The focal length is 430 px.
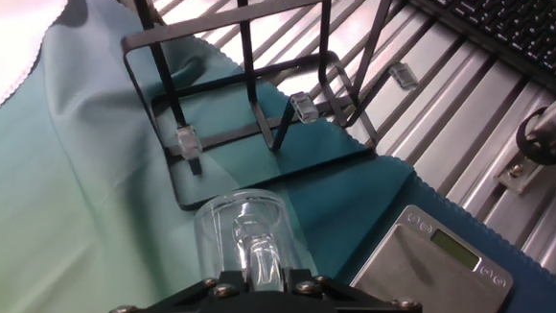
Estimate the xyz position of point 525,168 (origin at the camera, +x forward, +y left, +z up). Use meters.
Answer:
(0.417, -0.236, -0.011)

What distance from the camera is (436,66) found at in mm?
480

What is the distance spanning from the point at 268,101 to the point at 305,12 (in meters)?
0.13

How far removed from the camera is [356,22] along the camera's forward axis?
1.656 feet

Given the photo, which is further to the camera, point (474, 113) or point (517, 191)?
point (474, 113)

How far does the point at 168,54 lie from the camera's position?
1.474 ft

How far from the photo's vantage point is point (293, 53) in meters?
0.48

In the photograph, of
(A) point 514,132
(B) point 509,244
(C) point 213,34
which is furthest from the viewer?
(C) point 213,34

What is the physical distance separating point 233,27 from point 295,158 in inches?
7.14

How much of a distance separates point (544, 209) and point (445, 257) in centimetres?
11.8

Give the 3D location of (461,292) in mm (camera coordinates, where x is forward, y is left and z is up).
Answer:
(363, -152, -112)

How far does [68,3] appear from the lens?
0.47 meters

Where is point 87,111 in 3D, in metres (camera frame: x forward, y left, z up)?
(0.406, 0.179, 0.042)

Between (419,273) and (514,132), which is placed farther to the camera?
(514,132)

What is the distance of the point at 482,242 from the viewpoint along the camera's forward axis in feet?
1.28

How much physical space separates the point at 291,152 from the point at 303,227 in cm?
7.6

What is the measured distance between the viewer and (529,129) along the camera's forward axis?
40.3cm

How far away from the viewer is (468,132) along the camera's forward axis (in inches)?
17.51

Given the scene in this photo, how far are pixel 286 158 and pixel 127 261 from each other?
0.556ft

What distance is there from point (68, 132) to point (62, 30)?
0.14 metres

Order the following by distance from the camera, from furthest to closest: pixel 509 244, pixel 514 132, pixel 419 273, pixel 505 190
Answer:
pixel 514 132, pixel 505 190, pixel 509 244, pixel 419 273

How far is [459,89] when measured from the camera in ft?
1.53

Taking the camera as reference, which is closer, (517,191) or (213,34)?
(517,191)
